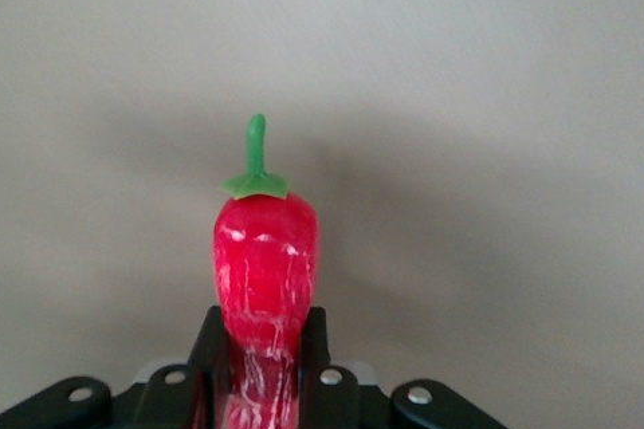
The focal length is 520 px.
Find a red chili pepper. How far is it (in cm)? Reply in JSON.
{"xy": [264, 229], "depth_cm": 13.5}
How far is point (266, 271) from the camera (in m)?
0.13
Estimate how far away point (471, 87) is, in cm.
20.5
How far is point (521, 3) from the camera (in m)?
0.20
